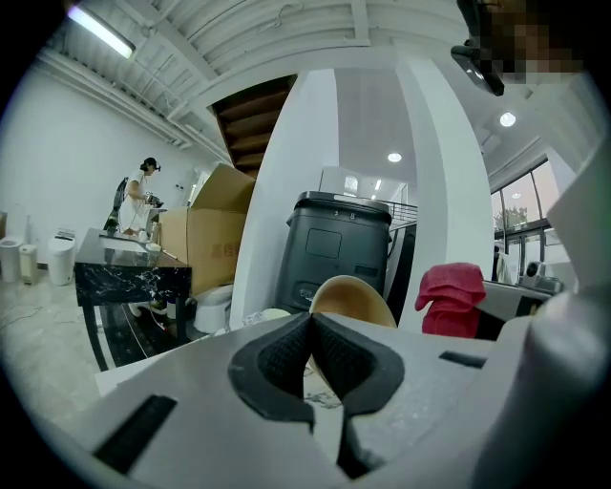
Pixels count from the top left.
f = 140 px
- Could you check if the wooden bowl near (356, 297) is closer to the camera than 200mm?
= Yes.
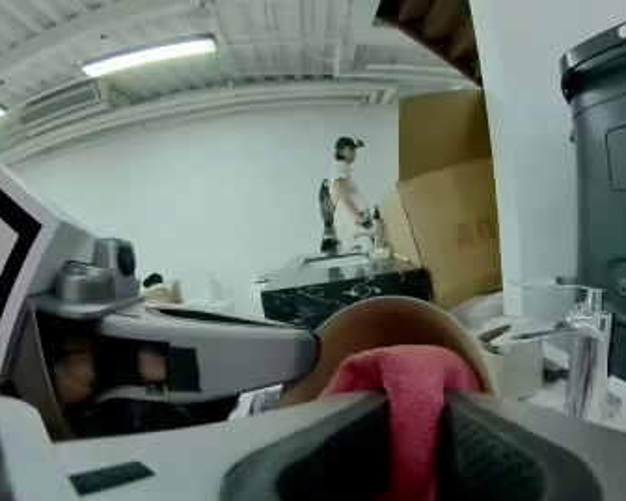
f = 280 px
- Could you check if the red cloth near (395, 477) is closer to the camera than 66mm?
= No.
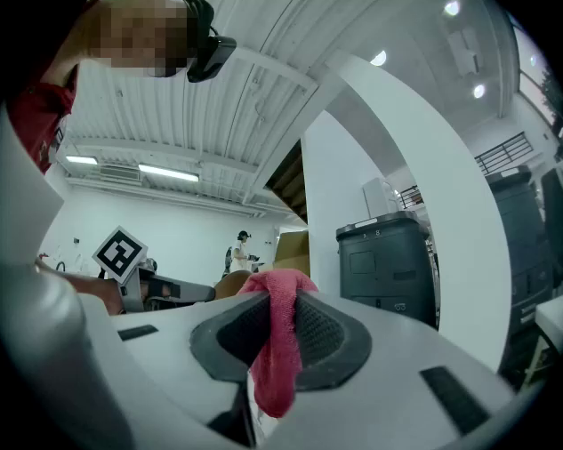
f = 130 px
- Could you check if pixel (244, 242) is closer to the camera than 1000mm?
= No.
